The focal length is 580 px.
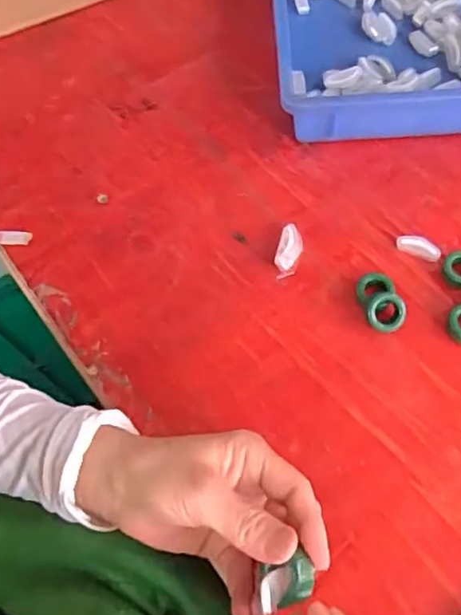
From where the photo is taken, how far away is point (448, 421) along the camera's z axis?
0.408 m

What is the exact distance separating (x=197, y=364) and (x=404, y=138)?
0.290 m

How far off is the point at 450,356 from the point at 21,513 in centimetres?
33.3

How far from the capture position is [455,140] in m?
0.528

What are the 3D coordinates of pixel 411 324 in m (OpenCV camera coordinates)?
(0.143, 0.013, 0.443)

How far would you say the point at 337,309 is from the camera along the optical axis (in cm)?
45.2

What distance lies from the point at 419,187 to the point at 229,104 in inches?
8.05

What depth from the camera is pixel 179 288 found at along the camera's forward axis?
1.585 feet

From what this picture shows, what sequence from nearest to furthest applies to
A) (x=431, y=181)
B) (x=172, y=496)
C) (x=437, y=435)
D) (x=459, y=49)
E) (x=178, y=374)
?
(x=172, y=496), (x=437, y=435), (x=178, y=374), (x=431, y=181), (x=459, y=49)

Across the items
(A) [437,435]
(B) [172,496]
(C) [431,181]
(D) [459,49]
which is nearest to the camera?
(B) [172,496]

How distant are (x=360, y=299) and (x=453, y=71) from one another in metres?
0.289

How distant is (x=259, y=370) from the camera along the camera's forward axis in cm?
44.2

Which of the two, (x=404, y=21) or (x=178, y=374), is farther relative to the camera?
(x=404, y=21)

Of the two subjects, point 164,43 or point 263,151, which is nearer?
point 263,151

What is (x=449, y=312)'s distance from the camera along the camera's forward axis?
0.442 m

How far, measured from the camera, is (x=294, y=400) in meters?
0.427

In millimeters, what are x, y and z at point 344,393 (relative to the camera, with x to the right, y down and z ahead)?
(84, 62, 421)

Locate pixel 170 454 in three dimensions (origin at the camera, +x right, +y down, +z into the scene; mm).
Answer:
(-31, 81, 342)

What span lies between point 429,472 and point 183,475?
176 millimetres

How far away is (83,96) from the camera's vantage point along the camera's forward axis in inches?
23.37

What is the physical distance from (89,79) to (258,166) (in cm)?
20.7

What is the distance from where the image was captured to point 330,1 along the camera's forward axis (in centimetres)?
63.3

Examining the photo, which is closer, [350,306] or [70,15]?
[350,306]
